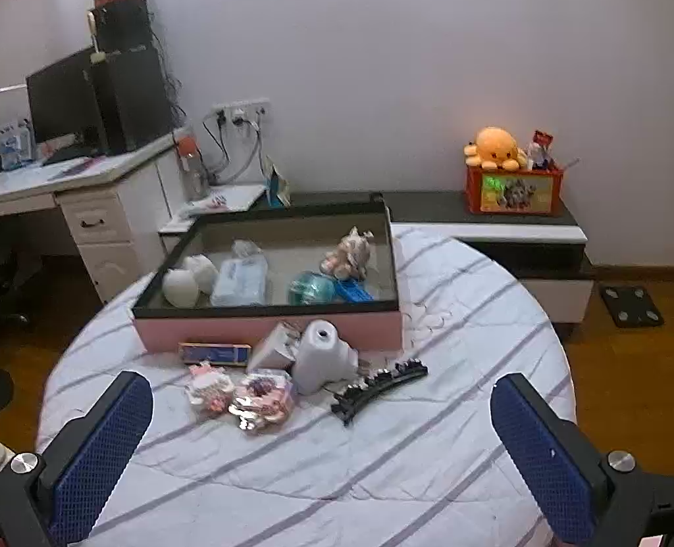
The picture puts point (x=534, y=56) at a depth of 1165 millimeters.
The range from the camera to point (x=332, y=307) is 369 millimeters.
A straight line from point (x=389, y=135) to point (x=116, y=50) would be 1057 millimeters long.
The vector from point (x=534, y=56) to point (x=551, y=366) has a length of 1288 millimeters.
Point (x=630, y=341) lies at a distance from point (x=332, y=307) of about 1408 millimeters.
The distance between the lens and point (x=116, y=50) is 1122 millimeters.
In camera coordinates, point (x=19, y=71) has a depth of 1483 millimeters.
